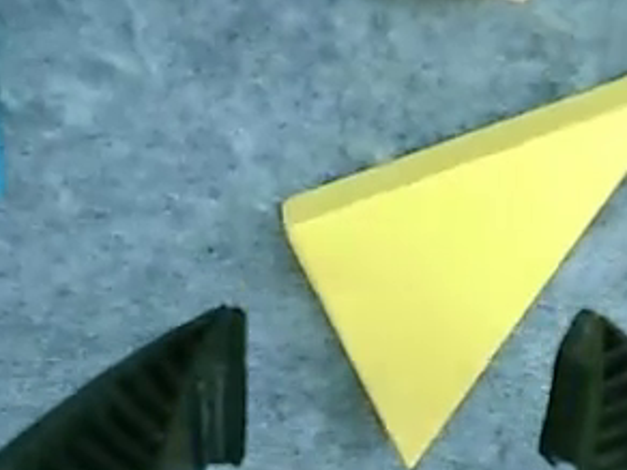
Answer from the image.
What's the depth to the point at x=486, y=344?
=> About 0.18 meters.
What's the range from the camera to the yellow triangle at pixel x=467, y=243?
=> About 0.17 meters.
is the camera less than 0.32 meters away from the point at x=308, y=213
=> Yep.
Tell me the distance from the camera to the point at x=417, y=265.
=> About 0.17 meters.
